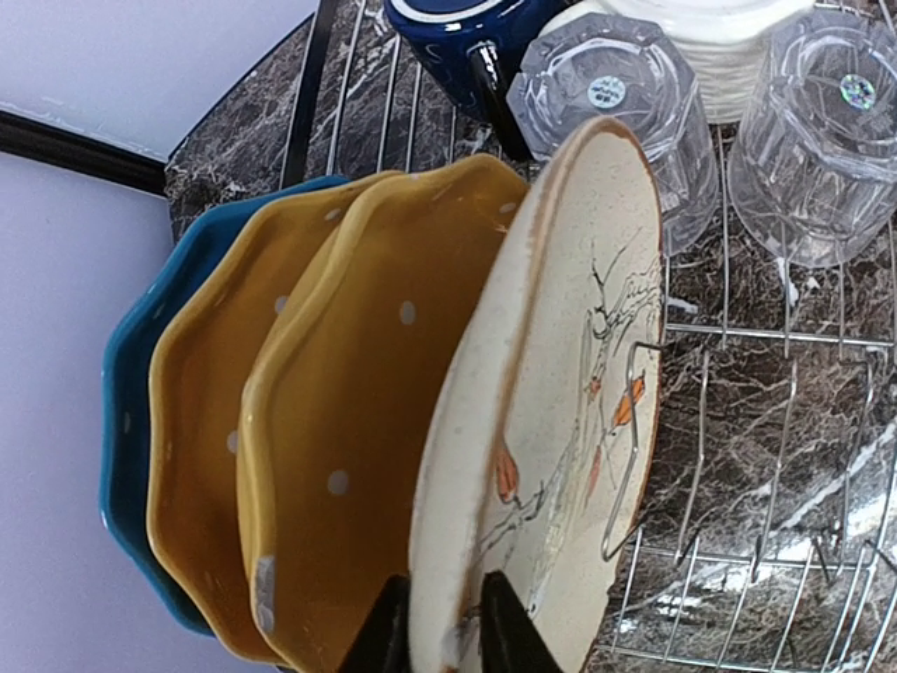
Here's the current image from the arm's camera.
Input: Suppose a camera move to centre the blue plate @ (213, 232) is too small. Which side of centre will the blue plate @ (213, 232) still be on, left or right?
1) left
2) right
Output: 1
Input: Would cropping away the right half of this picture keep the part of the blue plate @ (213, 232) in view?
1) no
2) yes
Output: 2
